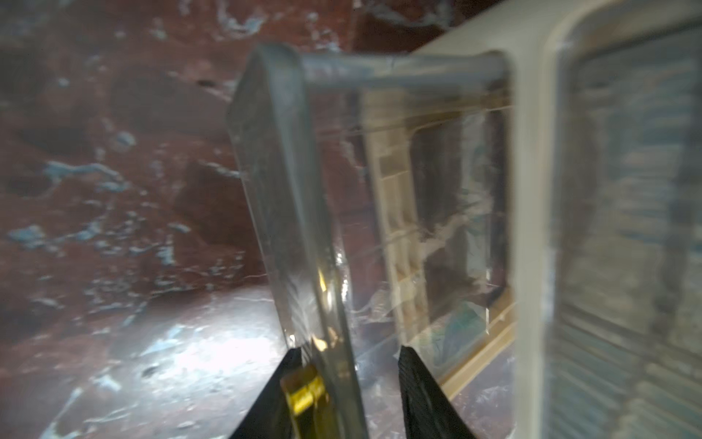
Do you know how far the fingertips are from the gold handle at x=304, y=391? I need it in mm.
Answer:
~27 millimeters
